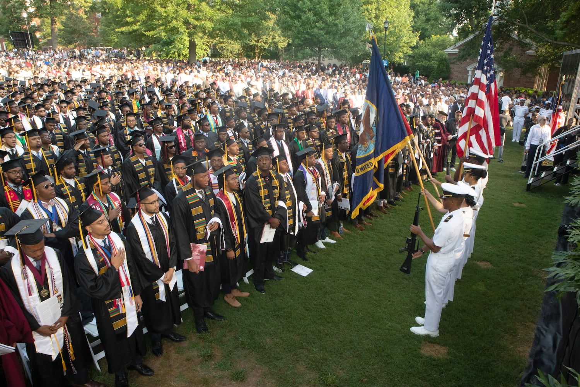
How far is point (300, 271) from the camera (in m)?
6.35
